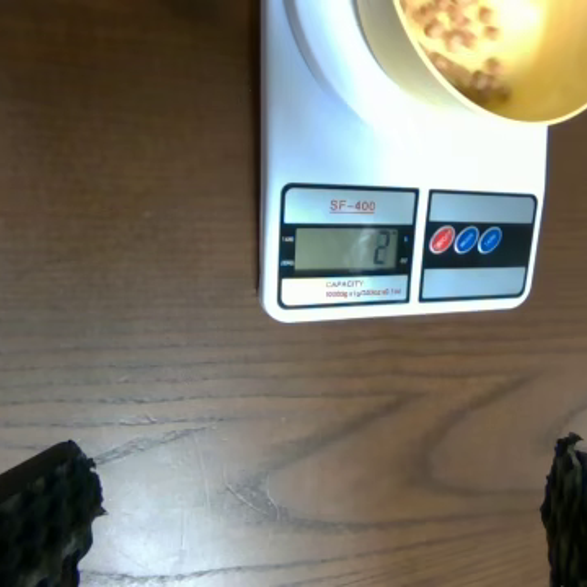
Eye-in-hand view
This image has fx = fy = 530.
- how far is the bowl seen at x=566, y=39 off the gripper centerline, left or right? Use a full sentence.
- The left/right gap between the gripper fingers and the bowl seen at x=566, y=39 measures 10.5 centimeters right.
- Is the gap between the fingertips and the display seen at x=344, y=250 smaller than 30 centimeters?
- Yes
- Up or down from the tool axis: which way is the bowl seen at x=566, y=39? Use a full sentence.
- In the gripper frame, the vertical direction toward the bowl seen at x=566, y=39 is up.
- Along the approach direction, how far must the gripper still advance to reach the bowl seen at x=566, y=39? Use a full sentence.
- Projected onto the approach axis, the distance from the fingertips to the bowl seen at x=566, y=39 comes to 18.5 centimeters.
